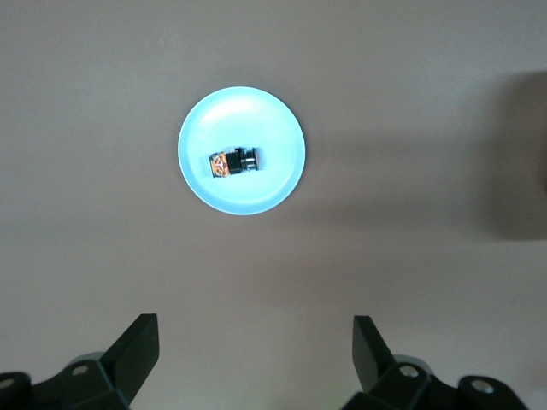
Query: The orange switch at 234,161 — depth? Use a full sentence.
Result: Relative to the camera, the orange switch at 234,161 sits at a depth of 47.4 cm.
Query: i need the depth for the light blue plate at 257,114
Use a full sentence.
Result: Judging by eye, the light blue plate at 257,114 is 47.9 cm from the camera.
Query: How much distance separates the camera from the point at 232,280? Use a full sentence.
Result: In this image, the depth of the point at 232,280 is roughly 55.8 cm.
